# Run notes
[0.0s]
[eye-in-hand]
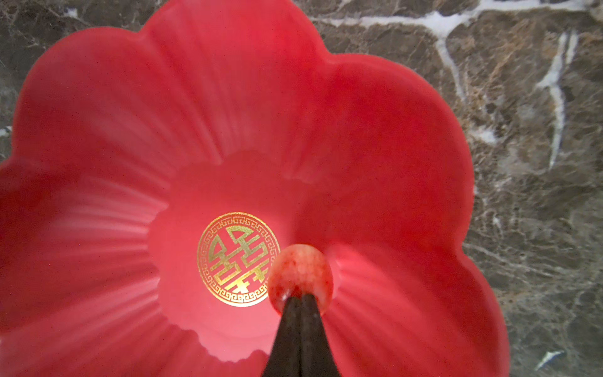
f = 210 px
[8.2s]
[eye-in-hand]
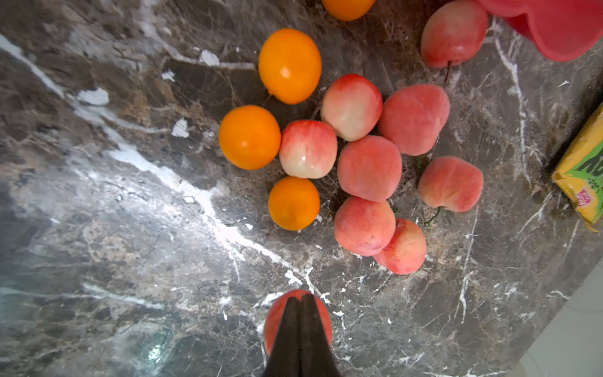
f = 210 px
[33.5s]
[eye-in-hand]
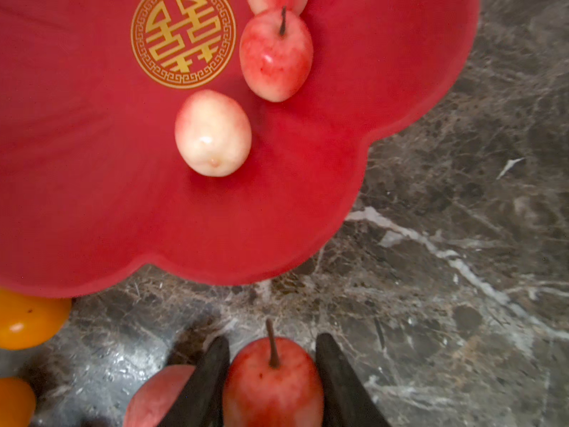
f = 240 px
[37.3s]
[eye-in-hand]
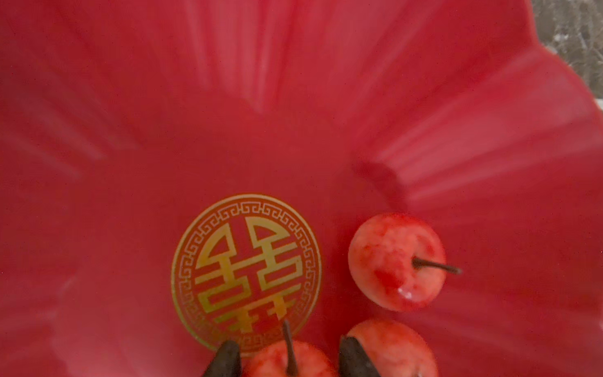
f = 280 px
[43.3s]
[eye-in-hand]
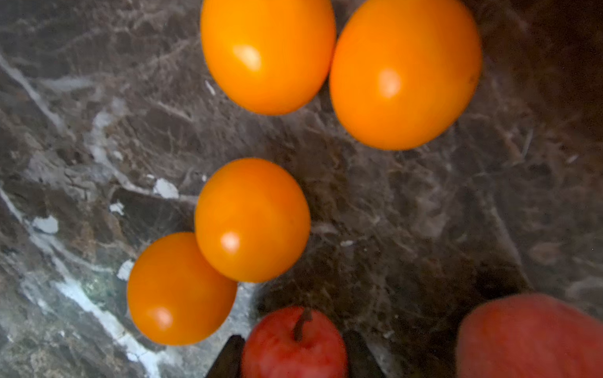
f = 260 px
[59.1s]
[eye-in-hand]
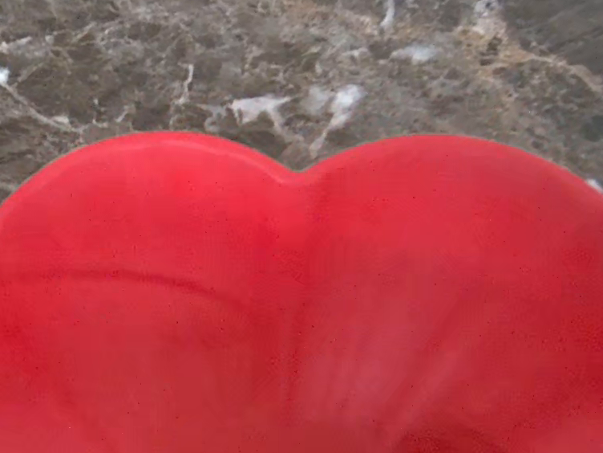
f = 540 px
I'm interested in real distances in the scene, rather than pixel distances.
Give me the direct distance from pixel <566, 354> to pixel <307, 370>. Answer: ~0.057 m
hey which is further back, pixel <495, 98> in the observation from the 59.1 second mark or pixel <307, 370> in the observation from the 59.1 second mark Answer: I'd go with pixel <495, 98> in the observation from the 59.1 second mark.
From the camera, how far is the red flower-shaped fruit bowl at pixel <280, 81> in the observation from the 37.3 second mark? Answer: Approximately 0.111 m.
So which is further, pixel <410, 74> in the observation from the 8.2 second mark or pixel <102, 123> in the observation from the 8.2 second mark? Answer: Pixel <410, 74> in the observation from the 8.2 second mark lies farther out.
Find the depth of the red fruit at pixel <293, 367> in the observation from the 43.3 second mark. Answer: Roughly 0.071 m.
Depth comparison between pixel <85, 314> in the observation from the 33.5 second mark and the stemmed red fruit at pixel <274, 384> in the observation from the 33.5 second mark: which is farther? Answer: Pixel <85, 314> in the observation from the 33.5 second mark, by depth.
